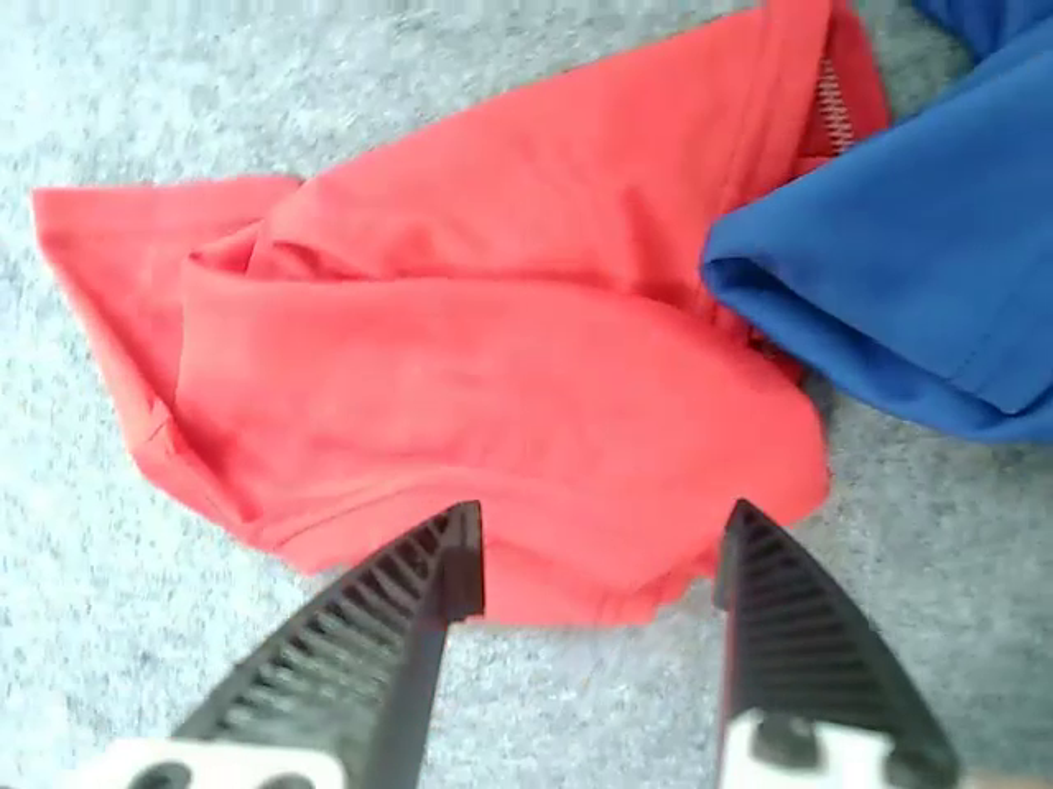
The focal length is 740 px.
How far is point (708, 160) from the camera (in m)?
0.218
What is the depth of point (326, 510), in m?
0.258
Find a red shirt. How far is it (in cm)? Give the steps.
Position in the image: (479, 364)
Edge pixels: (448, 117), (579, 623)
Apparent size = √((579 - 448)² + (623 - 117)²) = 523 px
Physical size ≈ 17.1 cm
Depth = focal length · physical size / apparent size = 740 · 17.1 / 523 = 24.2 cm
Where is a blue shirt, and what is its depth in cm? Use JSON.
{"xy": [922, 280], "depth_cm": 18.7}
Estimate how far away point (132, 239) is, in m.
0.274
